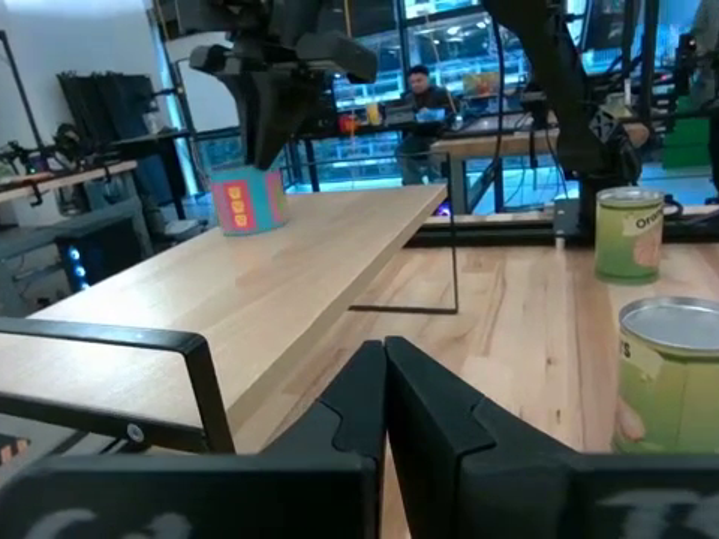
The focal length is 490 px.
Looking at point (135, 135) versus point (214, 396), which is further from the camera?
point (135, 135)

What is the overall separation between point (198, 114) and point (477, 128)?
10.247ft

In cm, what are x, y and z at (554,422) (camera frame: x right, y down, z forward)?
(14.5, 11.5, 36.6)

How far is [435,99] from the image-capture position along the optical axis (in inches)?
152.71

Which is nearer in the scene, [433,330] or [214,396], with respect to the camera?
[214,396]

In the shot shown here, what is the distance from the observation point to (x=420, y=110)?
12.846ft

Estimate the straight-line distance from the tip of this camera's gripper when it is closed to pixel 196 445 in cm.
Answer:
9.4

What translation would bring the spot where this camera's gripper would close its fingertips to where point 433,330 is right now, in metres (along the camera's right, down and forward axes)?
(0.074, 0.045, 0.418)

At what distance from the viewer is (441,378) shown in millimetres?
83

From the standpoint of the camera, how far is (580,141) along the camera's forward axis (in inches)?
25.24

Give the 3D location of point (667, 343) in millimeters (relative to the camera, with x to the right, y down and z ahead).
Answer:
(168, 41, 271)

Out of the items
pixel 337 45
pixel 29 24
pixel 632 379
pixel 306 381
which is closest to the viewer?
pixel 632 379

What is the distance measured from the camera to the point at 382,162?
13.239ft

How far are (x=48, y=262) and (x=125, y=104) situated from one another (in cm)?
153.6

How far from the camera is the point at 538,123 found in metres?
1.921

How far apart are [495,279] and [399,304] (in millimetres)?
134

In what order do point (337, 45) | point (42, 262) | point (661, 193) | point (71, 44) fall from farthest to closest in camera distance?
point (71, 44) > point (42, 262) > point (661, 193) > point (337, 45)

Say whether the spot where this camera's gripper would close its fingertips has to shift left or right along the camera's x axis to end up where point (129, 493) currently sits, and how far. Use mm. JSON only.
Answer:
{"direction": "left", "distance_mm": 22}

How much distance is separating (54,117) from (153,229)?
4.278 ft

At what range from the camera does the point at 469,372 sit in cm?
44.4

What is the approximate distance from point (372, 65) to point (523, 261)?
42.0 cm

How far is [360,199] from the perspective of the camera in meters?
0.492

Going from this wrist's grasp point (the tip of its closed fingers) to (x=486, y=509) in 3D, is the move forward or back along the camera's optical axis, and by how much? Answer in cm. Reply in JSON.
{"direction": "back", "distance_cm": 5.7}

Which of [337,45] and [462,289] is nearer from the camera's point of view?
[337,45]

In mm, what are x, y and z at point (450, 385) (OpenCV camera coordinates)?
(15, 19, 80)

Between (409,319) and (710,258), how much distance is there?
0.382 m

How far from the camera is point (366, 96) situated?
4069 millimetres
